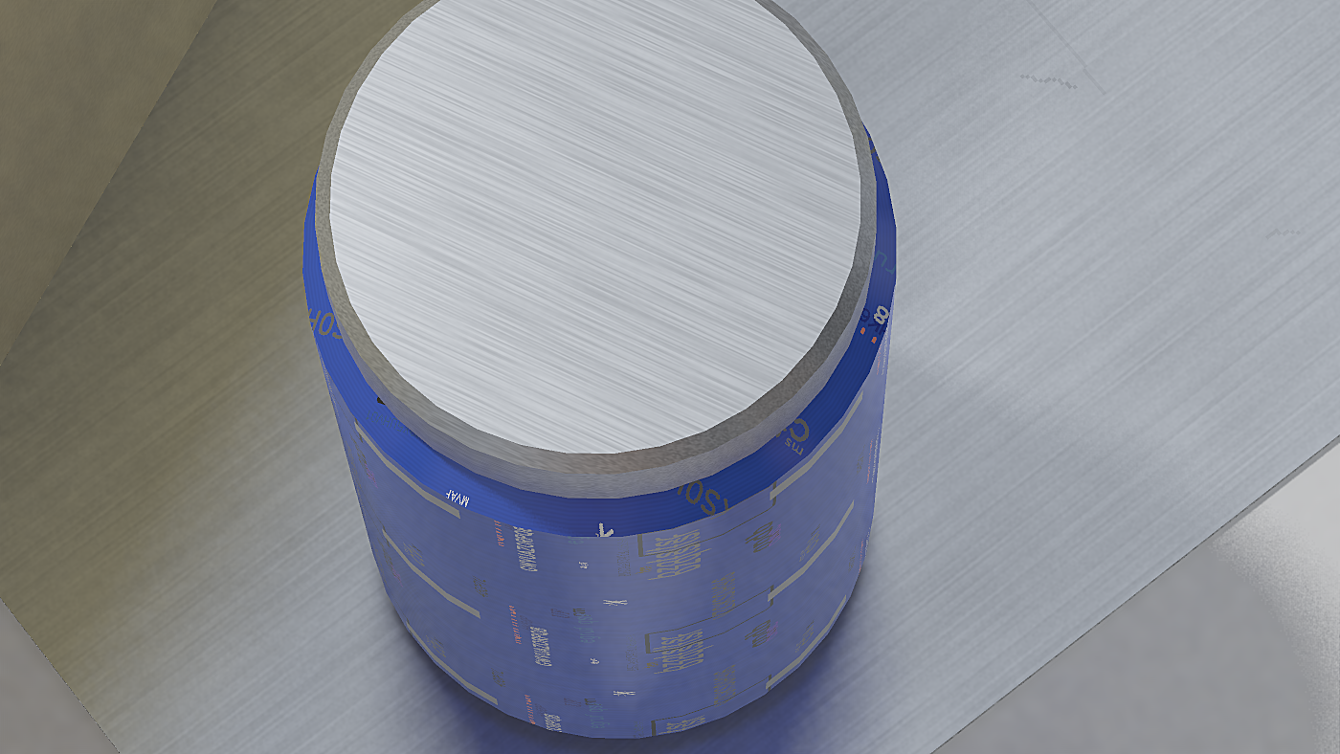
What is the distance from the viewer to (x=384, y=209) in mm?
611

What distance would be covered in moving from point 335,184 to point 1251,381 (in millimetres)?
188

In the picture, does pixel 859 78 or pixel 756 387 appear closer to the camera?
pixel 756 387

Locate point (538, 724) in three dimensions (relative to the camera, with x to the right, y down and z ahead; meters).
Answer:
(-0.019, 0.051, 0.727)

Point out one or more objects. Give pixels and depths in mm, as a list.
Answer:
- jar (606, 346): 606 mm

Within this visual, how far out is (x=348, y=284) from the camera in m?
0.609

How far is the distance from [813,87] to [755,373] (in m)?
0.037

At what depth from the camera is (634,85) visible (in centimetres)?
61.6

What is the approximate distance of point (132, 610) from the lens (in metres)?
0.739

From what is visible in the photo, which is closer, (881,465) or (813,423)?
(813,423)

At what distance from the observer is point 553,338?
606 mm

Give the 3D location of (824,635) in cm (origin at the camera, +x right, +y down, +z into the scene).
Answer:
(2.3, 3.8, 72.9)

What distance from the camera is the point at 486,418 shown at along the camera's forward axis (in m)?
0.603

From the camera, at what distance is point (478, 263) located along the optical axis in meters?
0.609

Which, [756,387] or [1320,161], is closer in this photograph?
[756,387]

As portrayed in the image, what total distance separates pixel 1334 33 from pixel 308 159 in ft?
0.517

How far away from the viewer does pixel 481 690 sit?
72.2 centimetres

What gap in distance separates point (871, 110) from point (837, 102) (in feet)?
0.481
